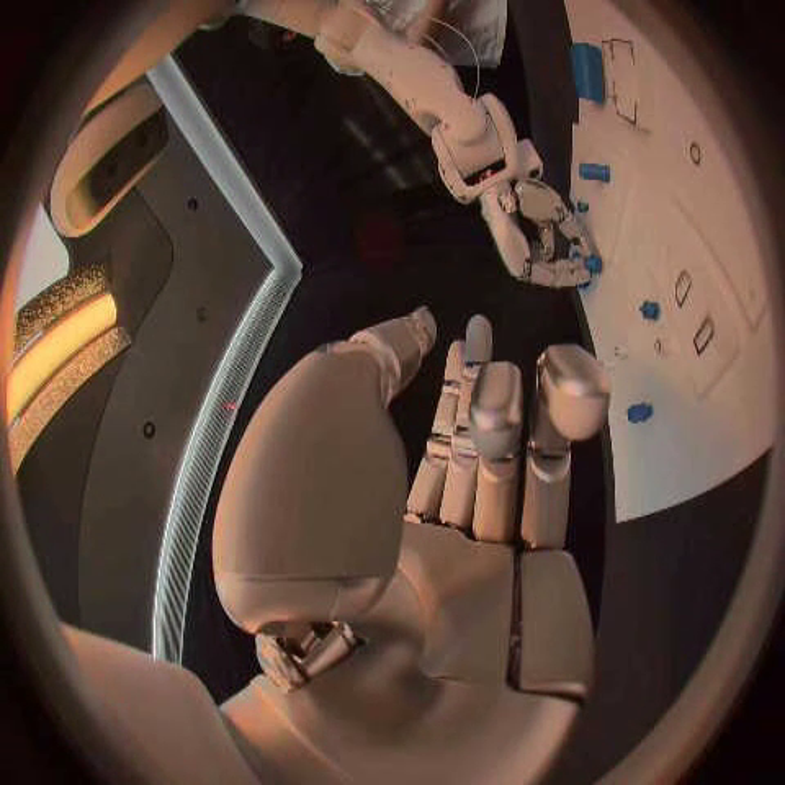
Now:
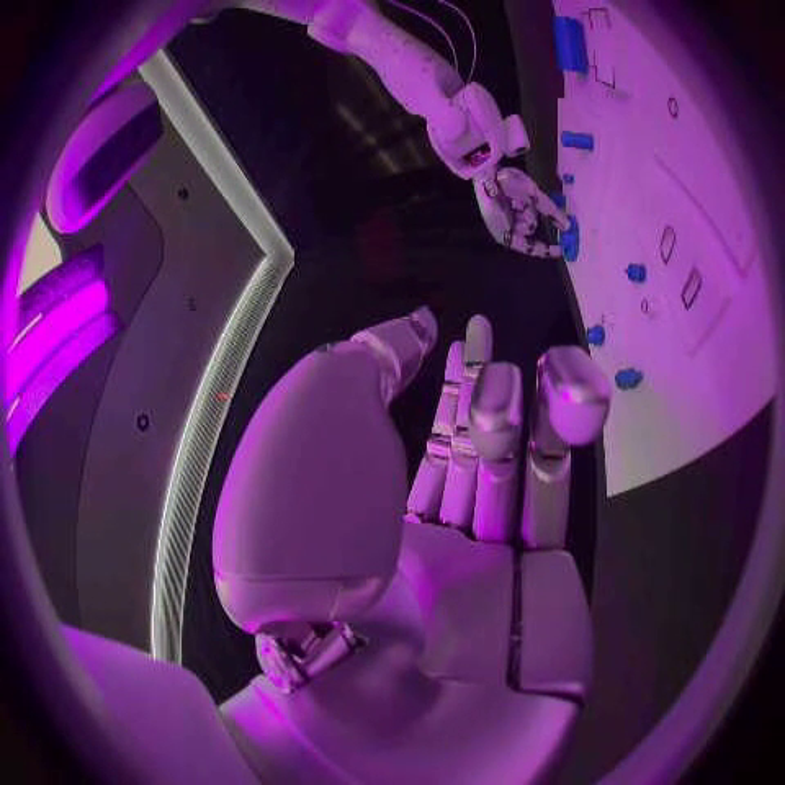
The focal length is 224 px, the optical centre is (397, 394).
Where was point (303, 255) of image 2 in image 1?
[311, 270]
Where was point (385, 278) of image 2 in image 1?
[393, 296]
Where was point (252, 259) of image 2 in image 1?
[261, 271]
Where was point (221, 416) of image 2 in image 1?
[227, 425]
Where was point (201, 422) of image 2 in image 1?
[207, 432]
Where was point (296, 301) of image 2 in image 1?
[304, 315]
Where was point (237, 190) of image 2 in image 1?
[247, 202]
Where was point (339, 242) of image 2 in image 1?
[347, 258]
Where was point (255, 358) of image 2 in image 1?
[263, 371]
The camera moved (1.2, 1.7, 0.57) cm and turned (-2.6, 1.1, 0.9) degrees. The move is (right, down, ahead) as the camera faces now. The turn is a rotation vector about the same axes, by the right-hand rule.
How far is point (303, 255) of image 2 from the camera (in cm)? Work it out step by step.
Match in image 1: (311, 270)
Lens distortion: too large to triangulate
Estimated depth ≈ 135.5 cm
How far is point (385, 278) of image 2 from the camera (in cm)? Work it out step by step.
Match in image 1: (393, 296)
Lens distortion: too large to triangulate
Estimated depth ≈ 94.7 cm
